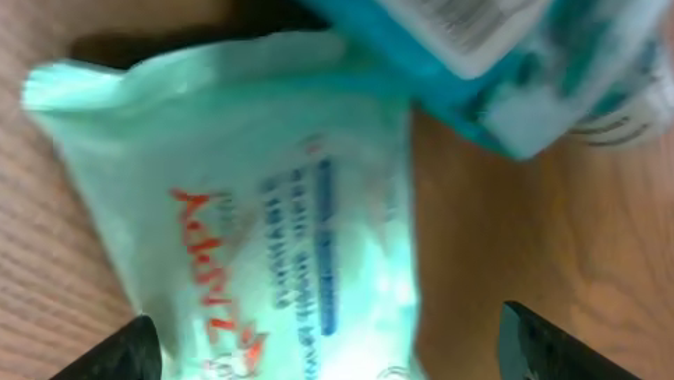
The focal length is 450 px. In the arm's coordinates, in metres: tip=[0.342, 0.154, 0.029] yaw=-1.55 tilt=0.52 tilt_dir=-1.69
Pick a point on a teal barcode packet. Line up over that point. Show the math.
Teal barcode packet: pixel (461, 3)
Spot straight below the gripper: (292, 315)
Error right in the image ≈ 0.030 m
Error up in the image ≈ 0.065 m
Image right, in the arm's axes = (cos(yaw), sin(yaw)) = (cos(-1.55), sin(-1.55)) = (0.021, -1.000)
Image up, in the arm's axes = (-sin(yaw), cos(yaw)) = (1.000, 0.021)
Move = error right × image right + error up × image up = 0.030 × (0.021, -1.000) + 0.065 × (1.000, 0.021) = (0.066, -0.029) m
New position = tip + move = (0.342, 0.154) + (0.066, -0.029) = (0.408, 0.125) m
Distance to move = √(0.066² + (-0.029)²) = 0.072 m
Already lined up (within 0.02 m)? 0.072 ≥ 0.02, so no
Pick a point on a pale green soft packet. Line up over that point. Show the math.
Pale green soft packet: pixel (251, 213)
Spot straight below the gripper: (292, 315)
Error right in the image ≈ -0.007 m
Error up in the image ≈ 0.028 m
Image right, in the arm's axes = (cos(yaw), sin(yaw)) = (cos(-1.55), sin(-1.55)) = (0.021, -1.000)
Image up, in the arm's axes = (-sin(yaw), cos(yaw)) = (1.000, 0.021)
Move = error right × image right + error up × image up = -0.007 × (0.021, -1.000) + 0.028 × (1.000, 0.021) = (0.028, 0.008) m
New position = tip + move = (0.342, 0.154) + (0.028, 0.008) = (0.370, 0.162) m
Distance to move = √(0.028² + 0.008²) = 0.029 m
Already lined up (within 0.02 m)? 0.029 ≥ 0.02, so no
